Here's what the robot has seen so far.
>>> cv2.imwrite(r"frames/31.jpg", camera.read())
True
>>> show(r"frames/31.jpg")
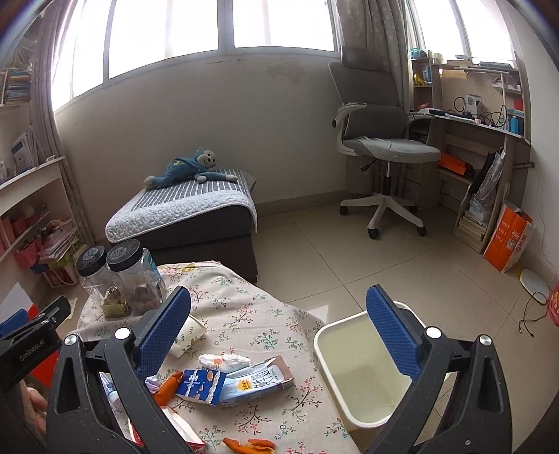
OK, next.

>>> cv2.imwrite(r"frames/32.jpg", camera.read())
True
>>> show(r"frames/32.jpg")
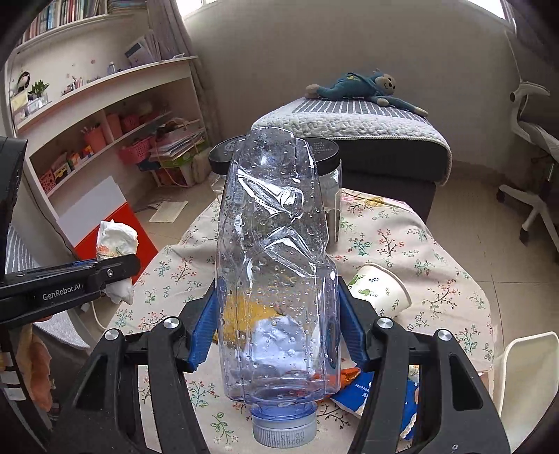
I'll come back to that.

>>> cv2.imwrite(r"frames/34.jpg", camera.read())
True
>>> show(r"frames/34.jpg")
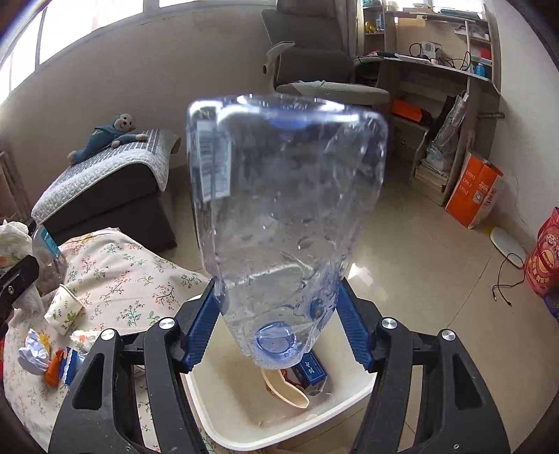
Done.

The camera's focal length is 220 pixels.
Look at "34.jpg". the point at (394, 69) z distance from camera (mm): 936
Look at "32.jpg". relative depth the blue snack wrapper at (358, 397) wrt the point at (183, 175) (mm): -958
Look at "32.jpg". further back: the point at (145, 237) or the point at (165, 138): point at (165, 138)
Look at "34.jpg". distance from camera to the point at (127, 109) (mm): 798
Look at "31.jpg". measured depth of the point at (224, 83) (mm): 979
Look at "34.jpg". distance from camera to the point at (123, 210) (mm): 547
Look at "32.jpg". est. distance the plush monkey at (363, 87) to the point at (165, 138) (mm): 962
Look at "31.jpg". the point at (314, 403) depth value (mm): 244
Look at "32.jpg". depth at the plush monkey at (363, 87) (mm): 630
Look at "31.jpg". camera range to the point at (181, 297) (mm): 102
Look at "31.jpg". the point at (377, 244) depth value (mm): 1018
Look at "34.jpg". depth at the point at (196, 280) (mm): 394
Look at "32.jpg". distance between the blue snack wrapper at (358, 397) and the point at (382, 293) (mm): 120
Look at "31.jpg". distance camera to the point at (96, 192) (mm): 1000
